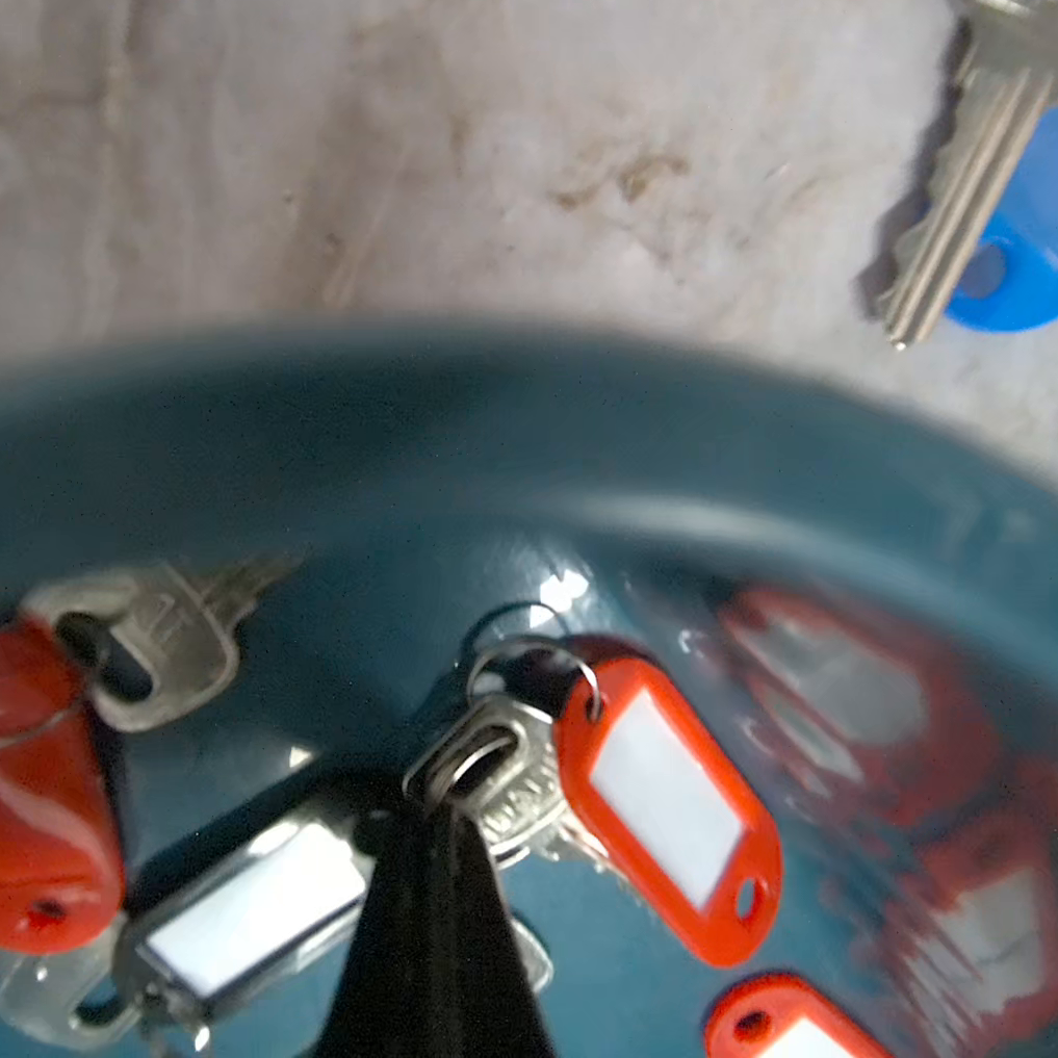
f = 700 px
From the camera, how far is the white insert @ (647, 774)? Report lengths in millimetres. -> 95 mm
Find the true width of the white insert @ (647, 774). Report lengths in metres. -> 0.013 m
